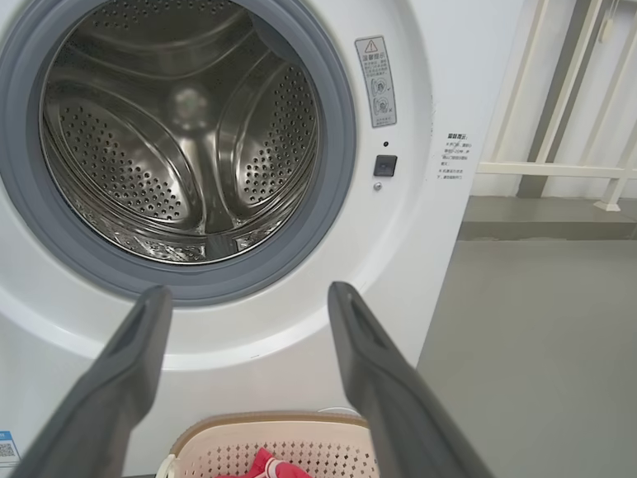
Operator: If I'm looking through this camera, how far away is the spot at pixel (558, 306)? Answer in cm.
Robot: About 114.1 centimetres
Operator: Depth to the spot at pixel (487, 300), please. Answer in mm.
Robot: About 1128 millimetres
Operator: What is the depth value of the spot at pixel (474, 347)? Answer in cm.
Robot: About 93.8 centimetres
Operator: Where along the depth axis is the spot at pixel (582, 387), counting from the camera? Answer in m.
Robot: About 0.862 metres
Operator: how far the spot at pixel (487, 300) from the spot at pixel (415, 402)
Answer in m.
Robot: About 1.149 metres
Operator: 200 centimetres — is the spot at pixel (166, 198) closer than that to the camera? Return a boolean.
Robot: True
